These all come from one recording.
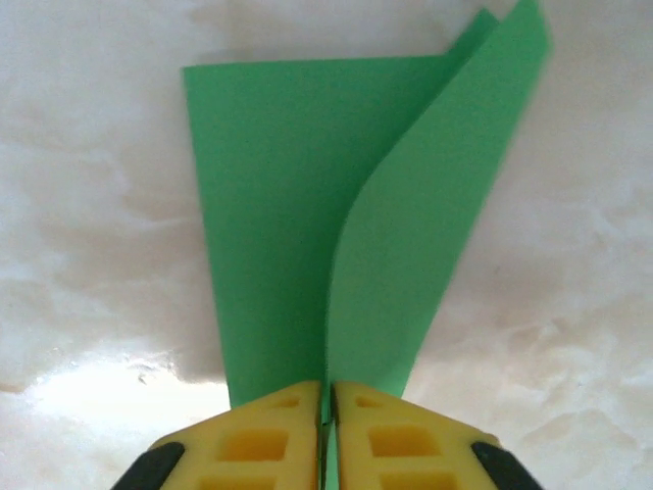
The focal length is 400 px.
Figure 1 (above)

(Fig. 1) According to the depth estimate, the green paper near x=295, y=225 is 9.7 cm from the camera.
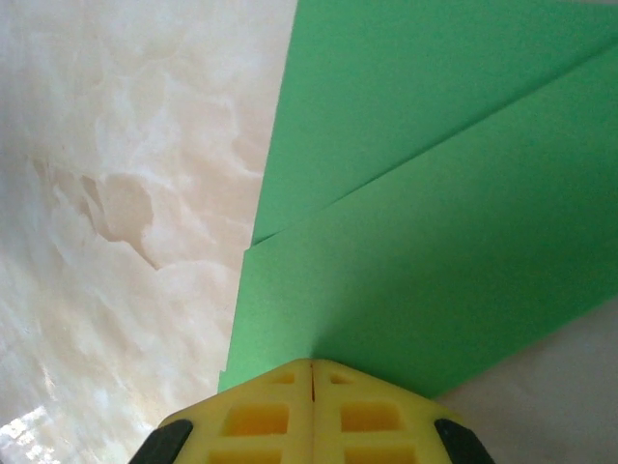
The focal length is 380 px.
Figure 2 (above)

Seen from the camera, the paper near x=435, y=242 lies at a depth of 7.0 cm.
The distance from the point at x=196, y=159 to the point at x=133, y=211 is 3.6 cm.
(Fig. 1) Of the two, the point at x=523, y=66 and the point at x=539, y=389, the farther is the point at x=539, y=389.
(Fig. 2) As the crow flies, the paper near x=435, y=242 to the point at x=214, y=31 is 6.9 cm.
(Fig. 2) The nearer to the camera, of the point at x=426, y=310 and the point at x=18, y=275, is the point at x=426, y=310.
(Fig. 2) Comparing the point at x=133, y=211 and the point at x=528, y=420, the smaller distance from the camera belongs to the point at x=528, y=420.
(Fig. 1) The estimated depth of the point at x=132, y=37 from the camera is 8.3 cm.
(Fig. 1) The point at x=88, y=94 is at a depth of 8.4 cm.
